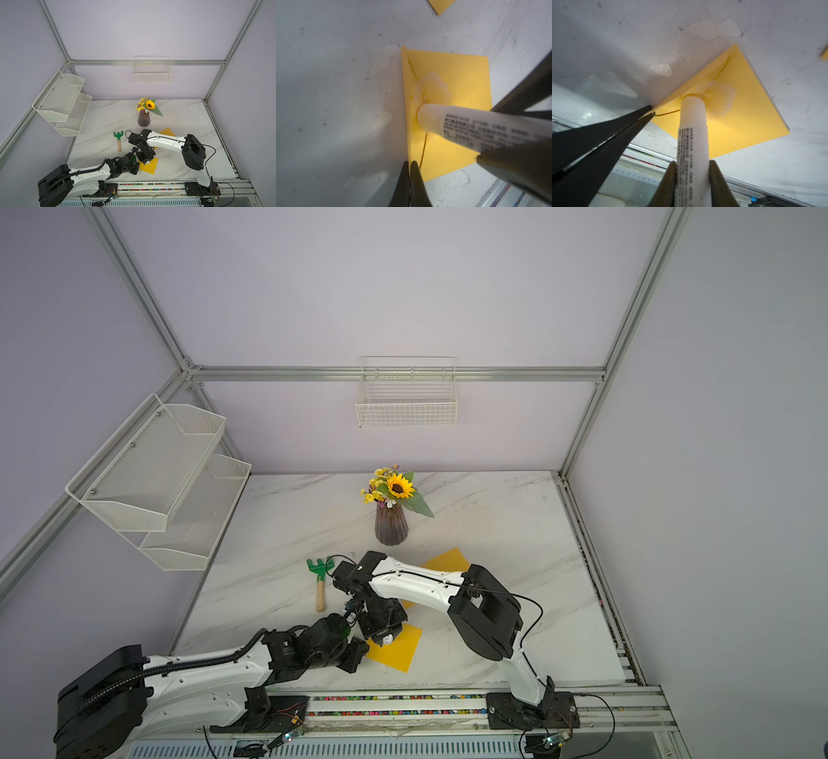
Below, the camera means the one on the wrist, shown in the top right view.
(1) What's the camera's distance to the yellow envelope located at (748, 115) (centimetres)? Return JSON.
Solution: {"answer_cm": 11.3}
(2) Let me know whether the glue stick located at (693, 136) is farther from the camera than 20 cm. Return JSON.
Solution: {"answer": false}
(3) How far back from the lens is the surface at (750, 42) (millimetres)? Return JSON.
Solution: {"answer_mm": 75}
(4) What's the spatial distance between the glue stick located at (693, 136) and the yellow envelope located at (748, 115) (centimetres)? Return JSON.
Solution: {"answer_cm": 6.2}
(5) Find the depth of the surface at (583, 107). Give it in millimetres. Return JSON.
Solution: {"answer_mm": 133}
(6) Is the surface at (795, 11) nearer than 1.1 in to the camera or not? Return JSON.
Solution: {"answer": false}
